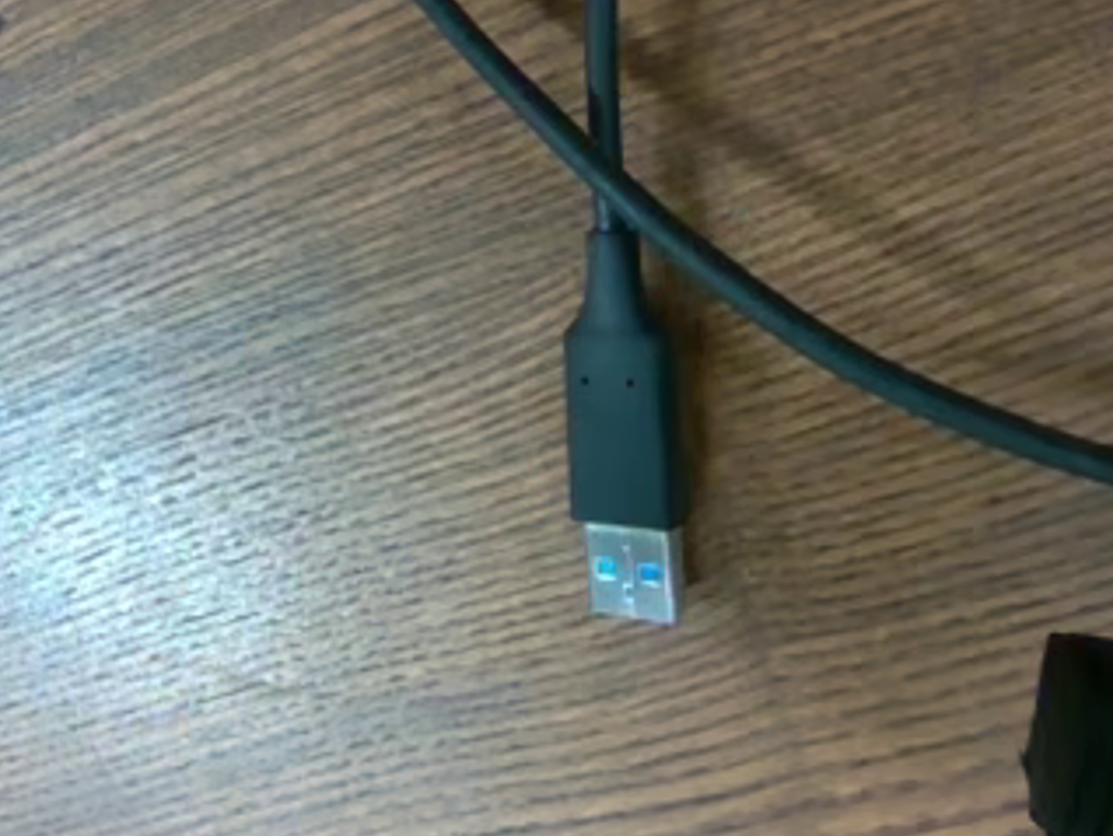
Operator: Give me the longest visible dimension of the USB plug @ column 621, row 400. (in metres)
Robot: approx. 0.049 metres
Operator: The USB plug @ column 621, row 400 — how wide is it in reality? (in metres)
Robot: approx. 0.013 metres
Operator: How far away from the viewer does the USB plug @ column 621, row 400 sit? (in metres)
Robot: approx. 0.141 metres
